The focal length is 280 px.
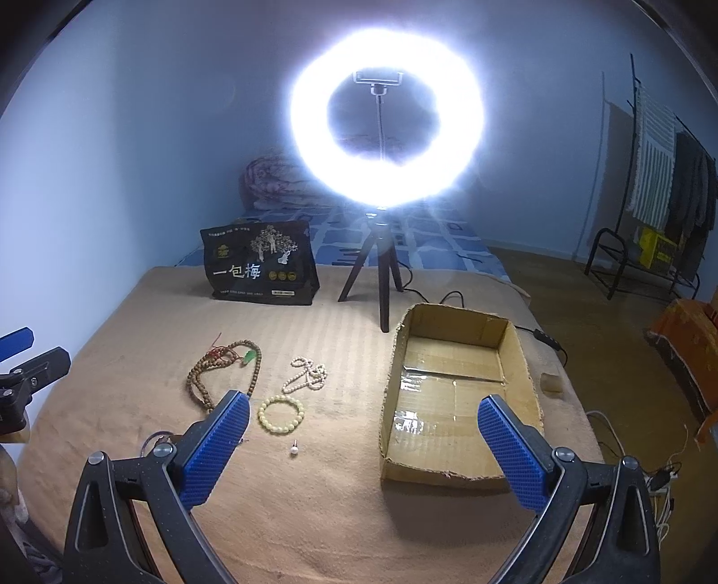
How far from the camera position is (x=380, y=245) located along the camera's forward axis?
44.8 centimetres

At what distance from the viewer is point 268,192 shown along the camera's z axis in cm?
110.2

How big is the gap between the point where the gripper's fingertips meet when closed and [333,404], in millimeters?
233

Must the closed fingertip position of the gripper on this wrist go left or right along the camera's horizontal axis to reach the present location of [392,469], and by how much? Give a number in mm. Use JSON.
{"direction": "right", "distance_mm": 28}

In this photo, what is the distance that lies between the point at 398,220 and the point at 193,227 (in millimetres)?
766

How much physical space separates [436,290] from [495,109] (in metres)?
1.490

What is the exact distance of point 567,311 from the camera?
1110 mm

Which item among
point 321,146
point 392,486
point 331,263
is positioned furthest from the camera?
point 331,263

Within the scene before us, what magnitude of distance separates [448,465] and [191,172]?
1051 mm

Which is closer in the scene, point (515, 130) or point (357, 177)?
point (357, 177)

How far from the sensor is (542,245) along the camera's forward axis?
5.428 feet

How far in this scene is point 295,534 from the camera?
20.5cm

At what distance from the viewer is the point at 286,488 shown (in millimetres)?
246

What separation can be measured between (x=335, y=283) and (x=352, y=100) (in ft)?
3.797

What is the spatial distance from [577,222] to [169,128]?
2.376 metres

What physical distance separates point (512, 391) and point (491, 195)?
5.268ft

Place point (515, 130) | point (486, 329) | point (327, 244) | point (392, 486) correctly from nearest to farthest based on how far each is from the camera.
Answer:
point (392, 486)
point (486, 329)
point (327, 244)
point (515, 130)

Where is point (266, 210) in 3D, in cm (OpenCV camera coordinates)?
(-43.2, -46.3, 114.6)

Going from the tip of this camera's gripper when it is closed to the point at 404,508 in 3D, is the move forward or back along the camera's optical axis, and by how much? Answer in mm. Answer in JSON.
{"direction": "forward", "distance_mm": 103}

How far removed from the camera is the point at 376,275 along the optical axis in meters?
0.627

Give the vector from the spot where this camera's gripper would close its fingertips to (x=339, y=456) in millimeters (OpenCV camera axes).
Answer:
(-25, 127, 154)

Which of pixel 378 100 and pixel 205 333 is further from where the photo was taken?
pixel 205 333

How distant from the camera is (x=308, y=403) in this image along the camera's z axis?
1.135ft

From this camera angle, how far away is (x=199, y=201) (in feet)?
2.691

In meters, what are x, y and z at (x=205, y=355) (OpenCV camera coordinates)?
(-0.256, 0.070, 0.400)

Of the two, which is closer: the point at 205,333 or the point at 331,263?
the point at 205,333

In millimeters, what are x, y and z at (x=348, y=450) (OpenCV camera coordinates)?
(-15, 159, 290)
